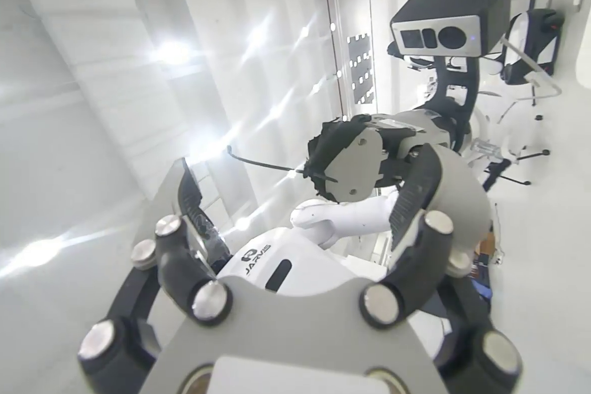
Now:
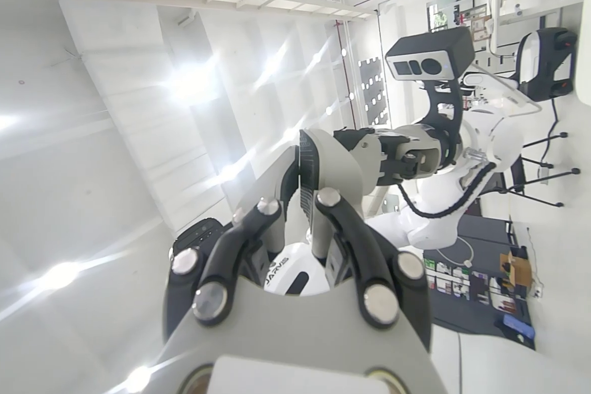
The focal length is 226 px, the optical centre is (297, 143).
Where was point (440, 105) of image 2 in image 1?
[449, 87]
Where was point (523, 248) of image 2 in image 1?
[490, 221]
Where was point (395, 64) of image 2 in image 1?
[402, 33]
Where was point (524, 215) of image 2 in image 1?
[494, 192]
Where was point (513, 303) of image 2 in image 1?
[476, 269]
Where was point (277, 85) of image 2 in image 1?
[263, 60]
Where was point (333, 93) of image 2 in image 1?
[320, 70]
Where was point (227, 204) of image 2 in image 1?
[213, 182]
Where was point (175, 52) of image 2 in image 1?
[149, 18]
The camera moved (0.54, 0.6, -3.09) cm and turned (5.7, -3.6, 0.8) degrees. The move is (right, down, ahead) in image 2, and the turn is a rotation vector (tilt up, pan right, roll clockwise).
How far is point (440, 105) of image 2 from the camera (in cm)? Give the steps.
Match in image 1: (449, 87)
Lens distortion: small
With the camera's turn undone = (449, 87) rotated by (-5.7, 3.6, -0.8) degrees = (466, 106)
Disparity in x = 466 - 440 = 26 px
Pixels from centre = 466 - 297 = 169 px
Depth = (focal length * move right - pixels from centre * move ahead) / disparity = (226 * 0.54 - 169 * (-3.09)) / 26 = (122.04 - (-522.21)) / 26 = 644.25 / 26 = 24.8 cm
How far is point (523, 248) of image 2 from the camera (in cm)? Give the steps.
Match in image 1: (490, 221)
Lens distortion: small
With the camera's turn undone = (490, 221) rotated by (-5.7, 3.6, -0.8) degrees = (526, 250)
Disparity in x = 526 - 523 = 3 px, too small to triangulate
Depth ~ 284.1 cm
